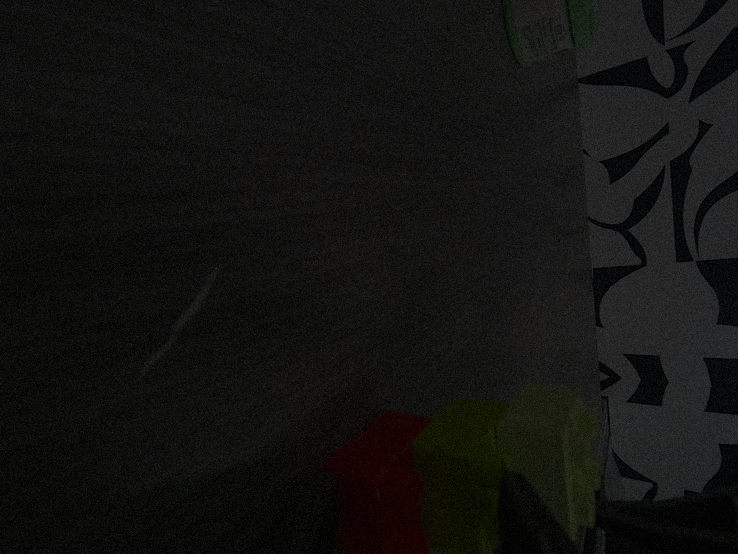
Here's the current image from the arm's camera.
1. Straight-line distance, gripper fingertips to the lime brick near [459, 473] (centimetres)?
1.9 cm
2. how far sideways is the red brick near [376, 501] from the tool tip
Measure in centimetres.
left: 0.7 cm
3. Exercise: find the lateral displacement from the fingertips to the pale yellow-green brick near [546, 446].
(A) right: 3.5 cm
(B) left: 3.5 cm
(A)
